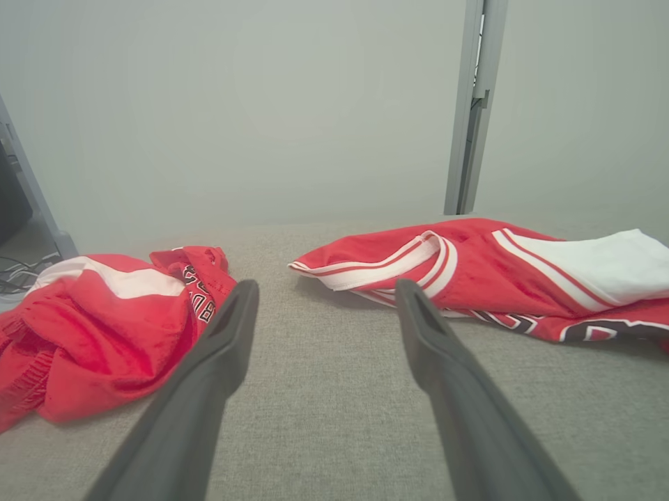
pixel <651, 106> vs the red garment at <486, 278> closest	The red garment at <486, 278>
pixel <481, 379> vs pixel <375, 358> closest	Pixel <481, 379>
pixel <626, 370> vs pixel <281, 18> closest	Pixel <626, 370>
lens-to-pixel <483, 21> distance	63 centimeters
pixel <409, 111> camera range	70 centimeters
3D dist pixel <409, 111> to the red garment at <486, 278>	53 centimeters
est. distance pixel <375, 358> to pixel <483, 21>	68 centimeters
